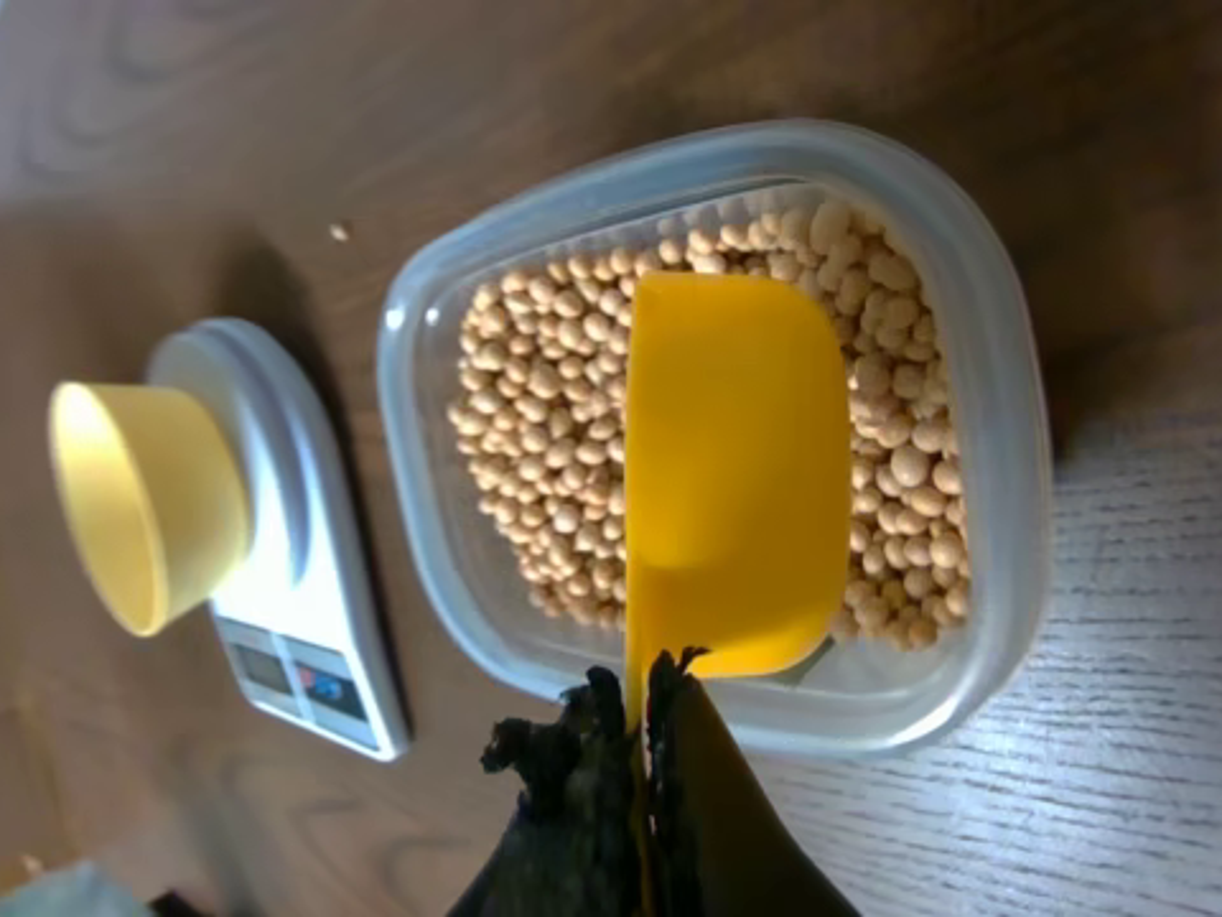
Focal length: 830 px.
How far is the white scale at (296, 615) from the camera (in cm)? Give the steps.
True span ≈ 22.0 cm
Edges: (217, 320), (332, 740)
Span in pixels = sqrt((332 - 217)^2 + (740 - 320)^2) = 435 px
Distance from the camera = focal length * true span / span in pixels = 830 * 22.0 / 435 = 42.0 cm
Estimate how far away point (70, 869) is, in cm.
102.9
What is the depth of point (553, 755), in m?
0.07
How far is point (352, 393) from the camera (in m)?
0.37
